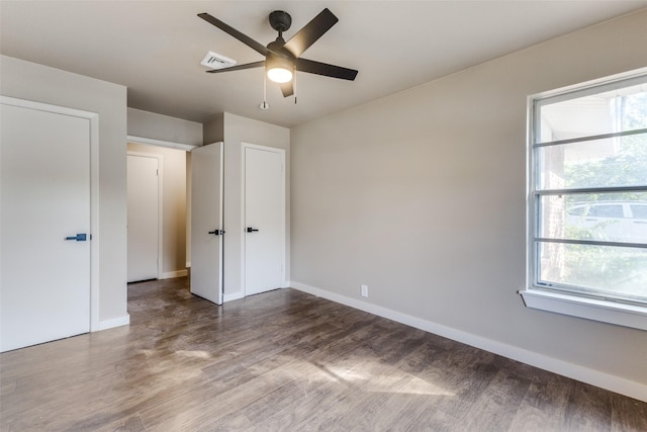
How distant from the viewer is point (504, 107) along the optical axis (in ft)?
8.23

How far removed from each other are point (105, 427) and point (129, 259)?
3975 mm

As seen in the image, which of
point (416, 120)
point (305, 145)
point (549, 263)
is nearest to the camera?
point (549, 263)

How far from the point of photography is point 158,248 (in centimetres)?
532

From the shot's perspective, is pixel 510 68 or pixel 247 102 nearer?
pixel 510 68

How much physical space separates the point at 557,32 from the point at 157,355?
4.06m

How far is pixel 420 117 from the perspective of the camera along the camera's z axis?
10.1 feet

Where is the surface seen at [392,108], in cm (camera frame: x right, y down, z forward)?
(78, -121, 332)

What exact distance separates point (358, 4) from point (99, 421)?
2984mm

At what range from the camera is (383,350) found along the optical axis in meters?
2.65

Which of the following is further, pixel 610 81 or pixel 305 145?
pixel 305 145

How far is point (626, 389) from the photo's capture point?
6.57 ft

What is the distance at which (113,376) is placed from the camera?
86.4 inches

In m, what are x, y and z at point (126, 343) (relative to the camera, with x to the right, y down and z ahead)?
(-1.82, 1.18, 2.73)

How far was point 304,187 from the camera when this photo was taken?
447cm

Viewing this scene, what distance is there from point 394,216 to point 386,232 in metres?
0.22

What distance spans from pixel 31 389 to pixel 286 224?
3.20 meters

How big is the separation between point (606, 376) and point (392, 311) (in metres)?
1.75

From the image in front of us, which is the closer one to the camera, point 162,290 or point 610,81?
point 610,81

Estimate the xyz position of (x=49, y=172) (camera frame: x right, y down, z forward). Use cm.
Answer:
(-255, -40, 274)

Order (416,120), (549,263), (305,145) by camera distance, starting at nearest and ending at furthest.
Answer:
(549,263)
(416,120)
(305,145)

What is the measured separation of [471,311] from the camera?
2.73 meters

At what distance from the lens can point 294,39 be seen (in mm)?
1818
